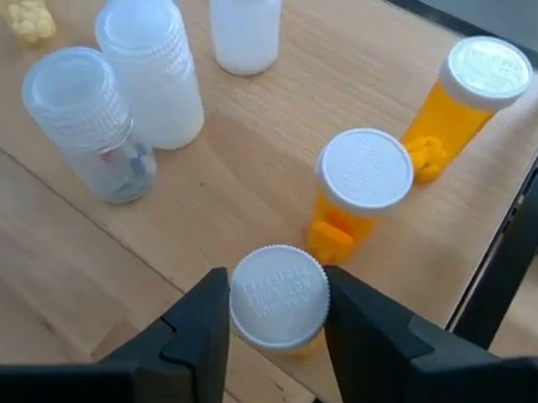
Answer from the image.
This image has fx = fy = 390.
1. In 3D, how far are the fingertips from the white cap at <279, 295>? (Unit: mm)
~15 mm
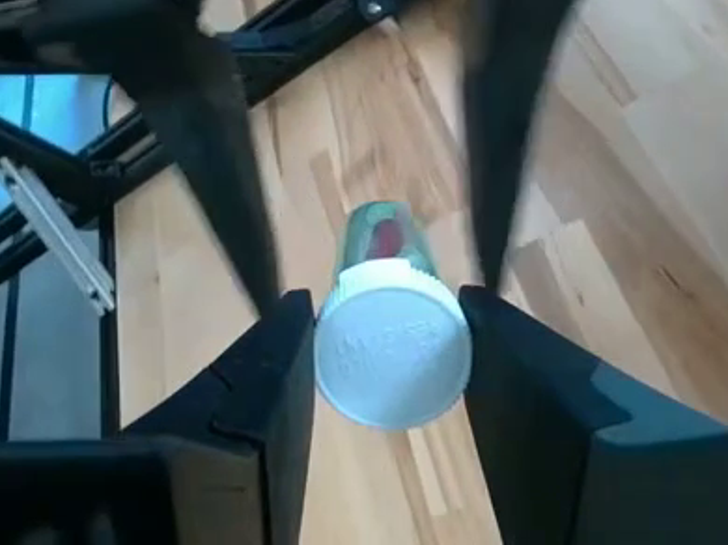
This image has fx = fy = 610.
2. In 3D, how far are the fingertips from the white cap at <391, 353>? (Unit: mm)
~15 mm
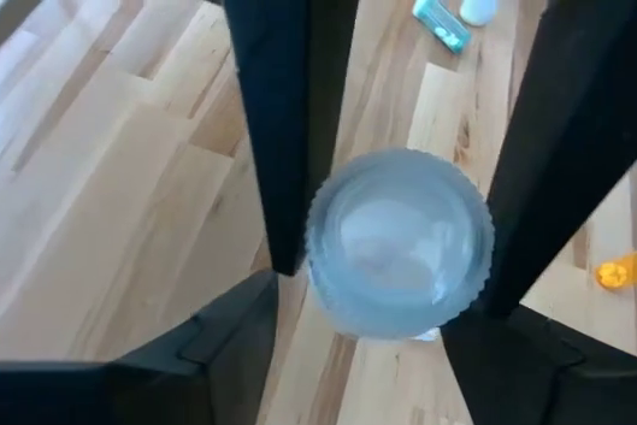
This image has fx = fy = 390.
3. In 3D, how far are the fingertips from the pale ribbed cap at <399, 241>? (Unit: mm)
~39 mm
